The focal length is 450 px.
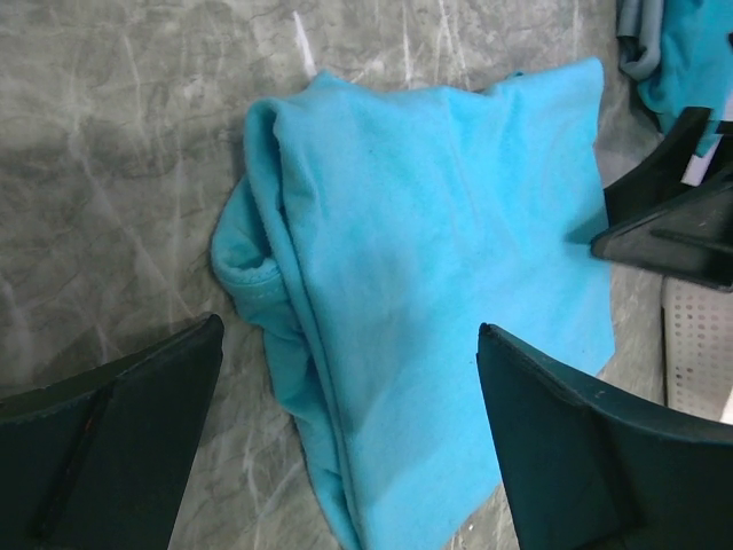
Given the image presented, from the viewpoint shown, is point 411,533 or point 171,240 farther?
point 411,533

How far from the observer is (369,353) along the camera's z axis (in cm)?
16.8

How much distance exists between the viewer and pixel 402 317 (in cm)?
18.4

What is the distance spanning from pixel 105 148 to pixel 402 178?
10.4cm

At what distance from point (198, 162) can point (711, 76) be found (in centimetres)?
48.6

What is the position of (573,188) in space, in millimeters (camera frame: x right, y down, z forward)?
(133, -57, 283)

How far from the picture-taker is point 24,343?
0.384 ft

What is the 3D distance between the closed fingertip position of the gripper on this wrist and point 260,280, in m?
0.033

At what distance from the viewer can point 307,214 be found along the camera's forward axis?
146mm

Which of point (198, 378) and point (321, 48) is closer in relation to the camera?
point (198, 378)

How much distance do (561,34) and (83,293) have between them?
35.3 centimetres

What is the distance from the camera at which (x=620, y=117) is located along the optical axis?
1.374 feet

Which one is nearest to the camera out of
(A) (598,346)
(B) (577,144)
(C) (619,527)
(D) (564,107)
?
(C) (619,527)

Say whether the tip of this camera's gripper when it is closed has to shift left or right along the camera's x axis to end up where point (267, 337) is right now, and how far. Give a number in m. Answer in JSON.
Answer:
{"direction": "left", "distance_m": 0.030}

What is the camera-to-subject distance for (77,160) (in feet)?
0.406

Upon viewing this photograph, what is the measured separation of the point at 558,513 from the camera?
8.6 centimetres

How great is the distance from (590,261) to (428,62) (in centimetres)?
17.8

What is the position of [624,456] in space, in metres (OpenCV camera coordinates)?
(0.038, 0.026, 0.064)

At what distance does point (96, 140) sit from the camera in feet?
0.416

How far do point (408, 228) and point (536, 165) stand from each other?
4.47 inches

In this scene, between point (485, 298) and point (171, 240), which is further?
point (485, 298)

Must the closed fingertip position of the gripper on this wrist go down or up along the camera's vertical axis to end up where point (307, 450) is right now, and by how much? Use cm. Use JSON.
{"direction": "down", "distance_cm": 5.0}

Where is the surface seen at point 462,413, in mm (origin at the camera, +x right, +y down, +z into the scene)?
(47, 65, 214)

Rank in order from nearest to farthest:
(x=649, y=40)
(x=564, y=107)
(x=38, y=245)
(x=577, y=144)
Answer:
(x=38, y=245)
(x=564, y=107)
(x=577, y=144)
(x=649, y=40)

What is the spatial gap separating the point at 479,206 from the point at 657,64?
1.049ft

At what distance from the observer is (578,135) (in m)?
0.280

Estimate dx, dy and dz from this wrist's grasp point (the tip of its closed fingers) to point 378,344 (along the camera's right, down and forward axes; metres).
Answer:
(0.011, 0.008, 0.023)
